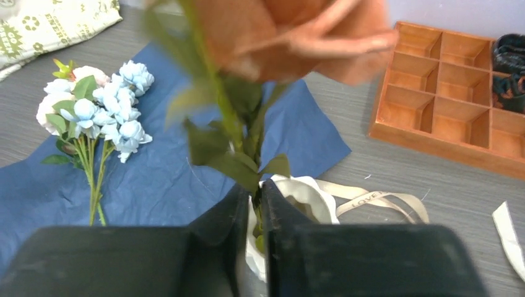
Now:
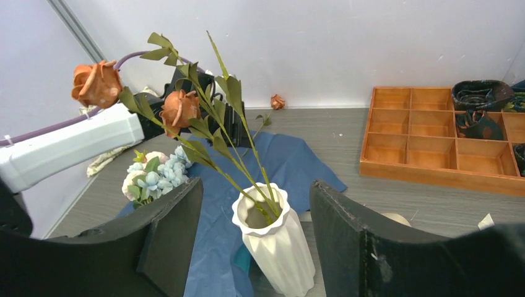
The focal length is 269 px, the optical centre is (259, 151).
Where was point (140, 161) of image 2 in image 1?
[64, 78]
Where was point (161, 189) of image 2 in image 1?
[100, 126]
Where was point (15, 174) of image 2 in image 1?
out of view
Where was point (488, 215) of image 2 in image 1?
[504, 203]
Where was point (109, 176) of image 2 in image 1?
[16, 93]
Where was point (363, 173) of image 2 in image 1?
[373, 136]
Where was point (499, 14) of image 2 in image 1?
out of view
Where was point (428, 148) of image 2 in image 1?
[451, 114]
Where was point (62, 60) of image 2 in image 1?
out of view
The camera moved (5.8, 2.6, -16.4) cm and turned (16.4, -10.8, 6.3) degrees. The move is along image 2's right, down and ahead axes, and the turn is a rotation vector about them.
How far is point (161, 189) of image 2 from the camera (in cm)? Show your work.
In image 1: (100, 126)
Lens distortion: small
Without the rotation = (100, 126) rotated by (-16.4, 10.8, -6.3) degrees = (162, 217)
Parallax in y = 217 - 189 = 28 px
Pixels from centre = 217 - 151 = 66 px
Depth = (focal length × move down - pixels from centre × move ahead) / parallax = (269 × 2.6 - 66 × (-16.4)) / 28 = (699.4 - (-1082.4)) / 28 = 1781.8 / 28 = 63.6 cm
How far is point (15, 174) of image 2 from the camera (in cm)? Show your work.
In image 1: out of view, so can't triangulate
Depth ≈ 32.7 cm
